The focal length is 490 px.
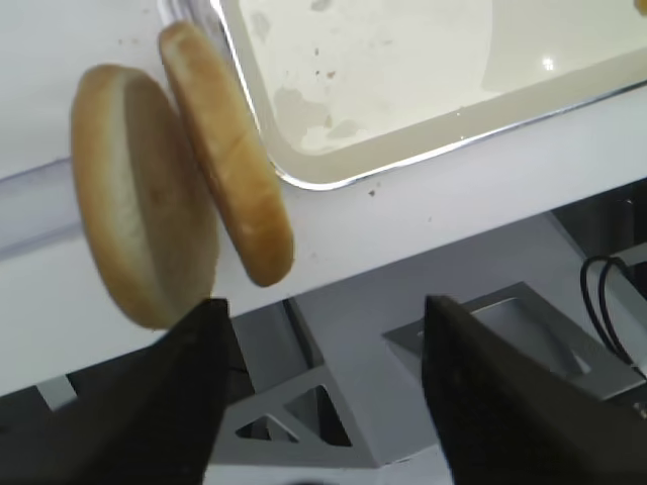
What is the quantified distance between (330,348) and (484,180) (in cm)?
30.7

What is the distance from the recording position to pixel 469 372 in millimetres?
89

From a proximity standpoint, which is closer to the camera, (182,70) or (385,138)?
(182,70)

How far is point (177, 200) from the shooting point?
17.3 centimetres

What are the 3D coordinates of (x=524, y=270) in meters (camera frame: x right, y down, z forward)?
(0.213, 0.056, 0.533)

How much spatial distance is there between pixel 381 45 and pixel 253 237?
127mm

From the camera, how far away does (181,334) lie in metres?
0.096

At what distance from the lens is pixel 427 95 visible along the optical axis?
24.0cm

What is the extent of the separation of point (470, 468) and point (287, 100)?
6.89 inches

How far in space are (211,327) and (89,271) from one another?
6.48 inches

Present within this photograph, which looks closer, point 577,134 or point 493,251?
point 577,134

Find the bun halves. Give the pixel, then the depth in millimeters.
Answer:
(183, 182), 185 millimeters

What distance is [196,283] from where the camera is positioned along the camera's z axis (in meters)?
0.178

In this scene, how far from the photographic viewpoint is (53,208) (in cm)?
22.6

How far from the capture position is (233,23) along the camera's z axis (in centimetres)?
21.2

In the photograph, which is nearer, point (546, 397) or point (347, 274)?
point (546, 397)

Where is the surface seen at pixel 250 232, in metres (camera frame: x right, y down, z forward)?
(-0.022, 0.004, 0.145)

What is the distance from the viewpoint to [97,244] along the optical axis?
13.7 cm
